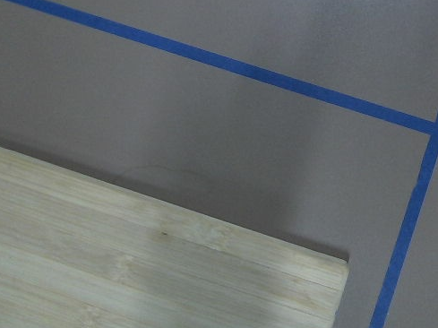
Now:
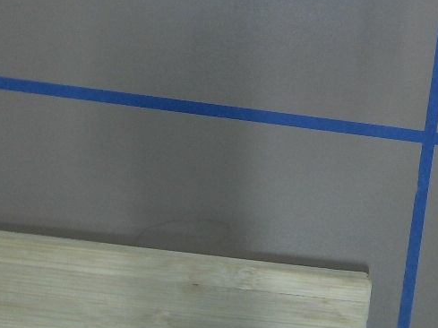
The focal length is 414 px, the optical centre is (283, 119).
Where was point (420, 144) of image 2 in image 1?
[428, 136]
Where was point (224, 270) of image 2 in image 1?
[197, 224]
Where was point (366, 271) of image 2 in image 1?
[346, 259]
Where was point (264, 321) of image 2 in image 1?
[228, 287]
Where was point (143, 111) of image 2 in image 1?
[150, 49]
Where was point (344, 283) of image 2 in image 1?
[319, 265]
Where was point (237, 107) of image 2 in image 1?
[244, 62]
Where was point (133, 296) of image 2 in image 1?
[99, 232]
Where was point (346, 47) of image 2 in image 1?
[367, 20]
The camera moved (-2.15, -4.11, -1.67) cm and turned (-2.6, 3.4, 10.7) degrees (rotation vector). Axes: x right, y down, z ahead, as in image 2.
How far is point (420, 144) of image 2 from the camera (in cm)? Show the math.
Same point in image 1: (428, 136)
Lens distortion: small
With the camera's turn undone = (428, 136) rotated by (2.6, -3.4, -10.7) degrees = (400, 93)
Shift in y = 93 - 144 = -51 px
Pixels from centre = 93 - 119 = -26 px
Depth = (focal length * move down - pixels from centre * move ahead) / shift = (414 * (-4.11) - (-26) * (-1.67)) / (-51) = (-1701.54 - 43.42) / (-51) = -1744.96 / (-51) = 34.2 cm
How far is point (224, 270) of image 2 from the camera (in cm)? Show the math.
Same point in image 1: (197, 224)
Lens distortion: small
With the camera's turn undone = (197, 224) rotated by (2.6, -3.4, -10.7) degrees = (192, 222)
Shift in y = 222 - 270 = -48 px
Pixels from centre = 222 - 119 = 103 px
Depth = (focal length * move down - pixels from centre * move ahead) / shift = (414 * (-4.11) - 103 * (-1.67)) / (-48) = (-1701.54 - (-172.01)) / (-48) = -1529.53 / (-48) = 31.9 cm
